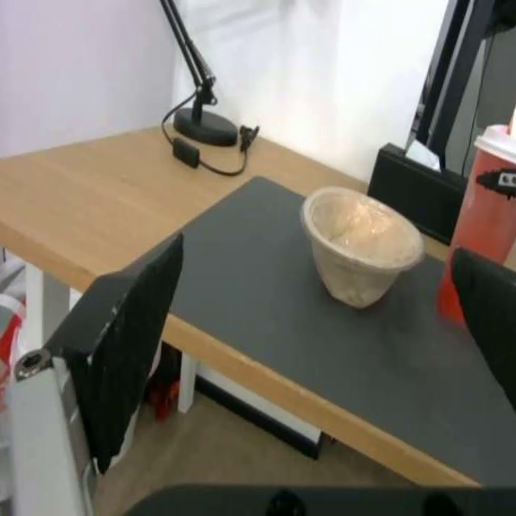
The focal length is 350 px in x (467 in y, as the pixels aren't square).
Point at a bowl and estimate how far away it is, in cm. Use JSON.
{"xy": [365, 242], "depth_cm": 49.9}
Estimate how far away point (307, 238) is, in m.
0.539
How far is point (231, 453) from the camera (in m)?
1.163
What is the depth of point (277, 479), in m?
1.151
